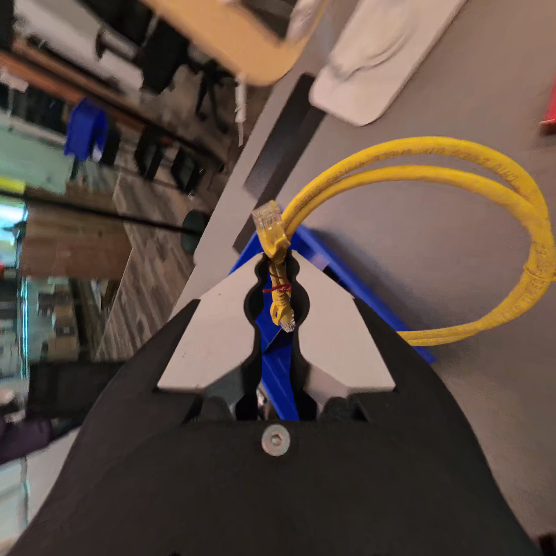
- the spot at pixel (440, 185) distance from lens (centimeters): 31
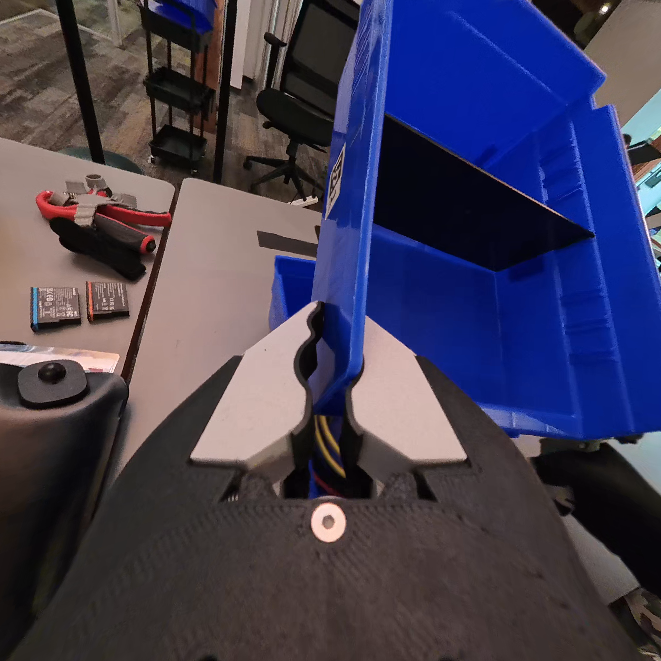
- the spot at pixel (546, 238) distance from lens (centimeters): 21
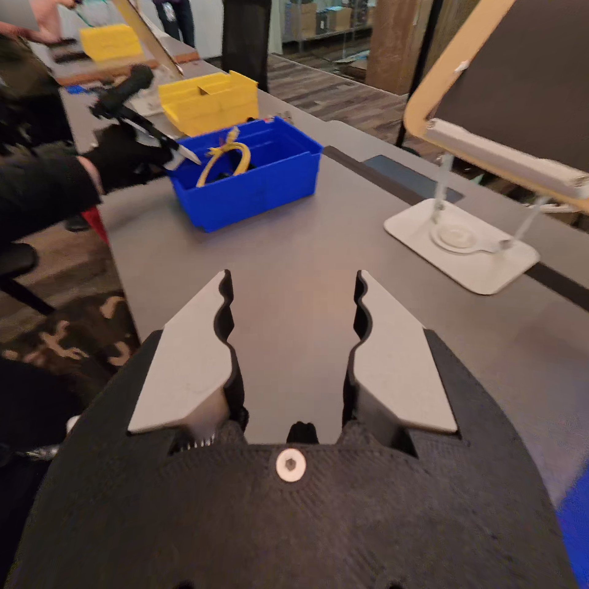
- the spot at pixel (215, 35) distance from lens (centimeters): 392
